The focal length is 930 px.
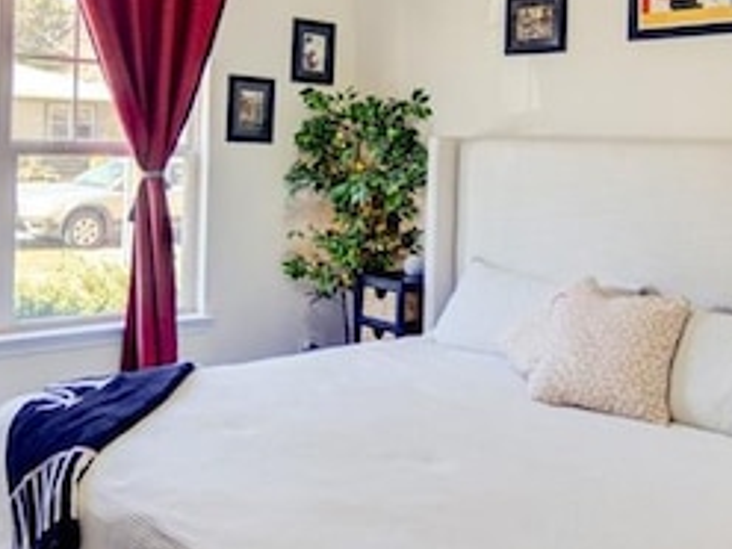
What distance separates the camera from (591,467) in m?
2.34

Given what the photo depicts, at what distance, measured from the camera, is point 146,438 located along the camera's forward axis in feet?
7.82

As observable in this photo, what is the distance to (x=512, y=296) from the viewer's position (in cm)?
349

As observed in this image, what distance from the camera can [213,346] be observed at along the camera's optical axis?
4266 millimetres

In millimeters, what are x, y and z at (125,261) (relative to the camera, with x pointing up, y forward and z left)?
(67, 3970, 1033)

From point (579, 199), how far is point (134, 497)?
204 cm

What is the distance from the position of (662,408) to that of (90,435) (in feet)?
5.19

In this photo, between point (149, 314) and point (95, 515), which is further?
point (149, 314)

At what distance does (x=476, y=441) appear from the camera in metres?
2.51

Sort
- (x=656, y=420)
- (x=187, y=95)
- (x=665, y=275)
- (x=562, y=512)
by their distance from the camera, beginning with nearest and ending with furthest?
(x=562, y=512), (x=656, y=420), (x=665, y=275), (x=187, y=95)

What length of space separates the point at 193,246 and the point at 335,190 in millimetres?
690

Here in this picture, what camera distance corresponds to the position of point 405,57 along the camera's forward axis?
4.31 meters

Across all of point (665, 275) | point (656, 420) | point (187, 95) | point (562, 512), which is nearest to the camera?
point (562, 512)

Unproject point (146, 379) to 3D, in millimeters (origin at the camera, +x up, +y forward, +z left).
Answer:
(-294, 2757, 645)

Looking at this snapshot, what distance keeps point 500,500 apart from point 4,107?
98.4 inches

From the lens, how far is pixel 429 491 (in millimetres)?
2148

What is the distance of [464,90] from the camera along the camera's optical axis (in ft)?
13.3

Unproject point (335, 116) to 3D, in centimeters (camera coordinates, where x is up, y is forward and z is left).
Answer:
(75, 429, 15)

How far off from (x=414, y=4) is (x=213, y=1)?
957mm

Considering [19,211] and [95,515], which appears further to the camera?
[19,211]

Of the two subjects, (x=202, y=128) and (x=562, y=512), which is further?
(x=202, y=128)

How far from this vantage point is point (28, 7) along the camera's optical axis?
356 centimetres

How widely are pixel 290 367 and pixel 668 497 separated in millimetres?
1308
